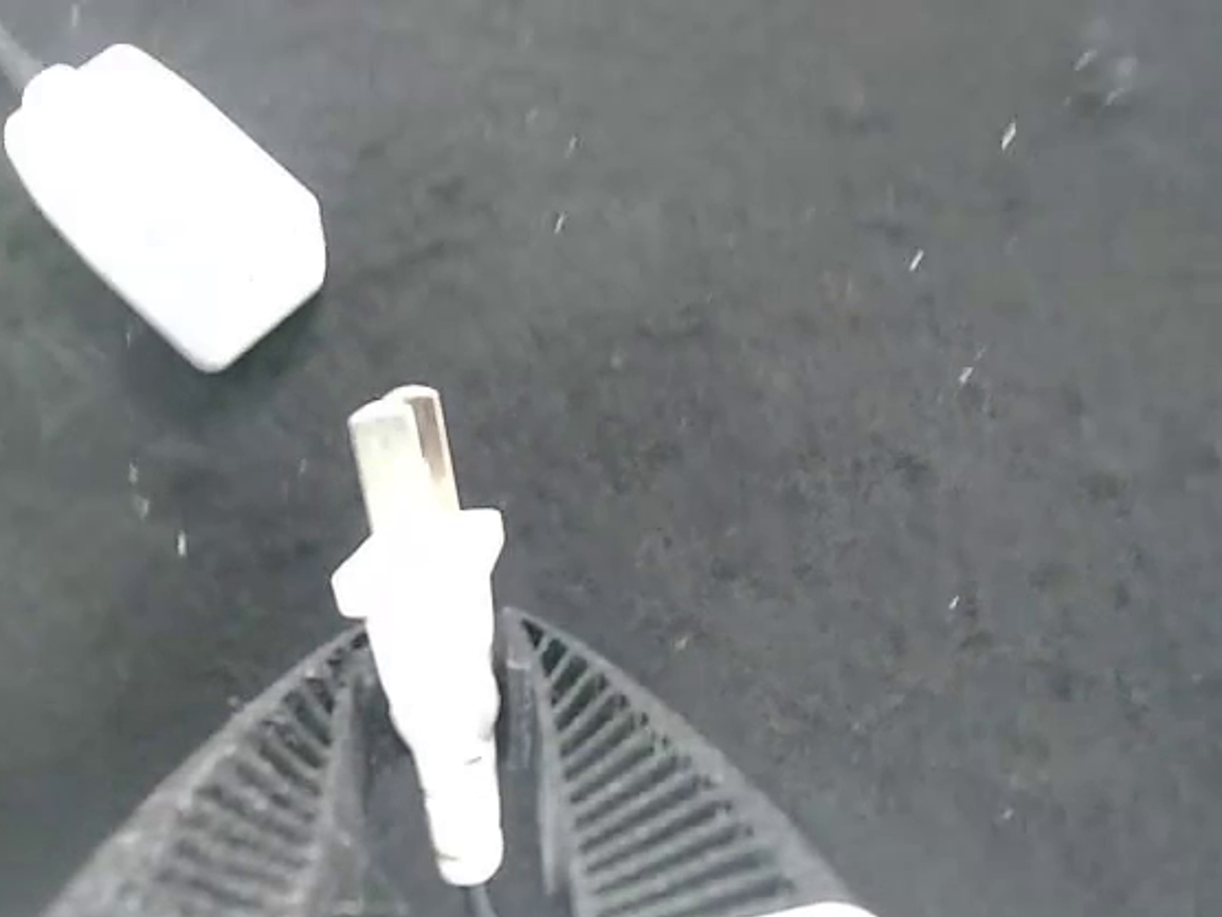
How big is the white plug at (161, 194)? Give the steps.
Physical size: about 5.8 cm
Edges: (36, 78), (289, 312)
Size in pixels = sqrt((289 - 36)^2 + (312 - 78)^2) = 345 px
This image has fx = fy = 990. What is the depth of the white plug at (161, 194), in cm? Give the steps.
Depth = focal length * physical size / size in pixels = 990 * 5.8 / 345 = 16.6 cm
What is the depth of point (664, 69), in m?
0.211
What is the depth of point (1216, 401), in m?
0.208
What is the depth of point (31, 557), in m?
0.163
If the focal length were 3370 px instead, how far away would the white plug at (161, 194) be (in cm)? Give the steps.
Depth = focal length * physical size / size in pixels = 3370 * 5.8 / 345 = 56.7 cm
